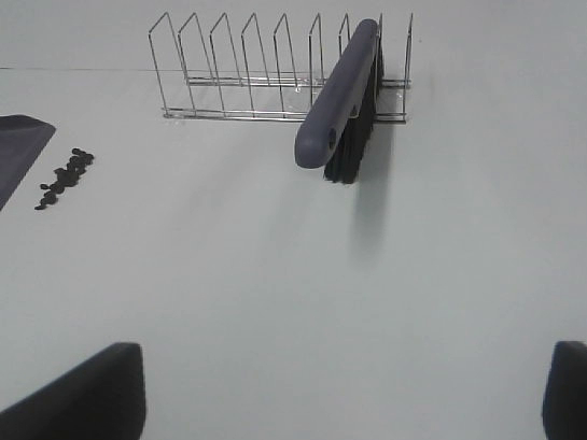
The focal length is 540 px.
gripper pushed 20 cm where it points... still short of the brush at (341, 95)? (Y/N) Y.
Does the direction the gripper faces take it within 4 cm of the brush at (341, 95)? (Y/N) Y.
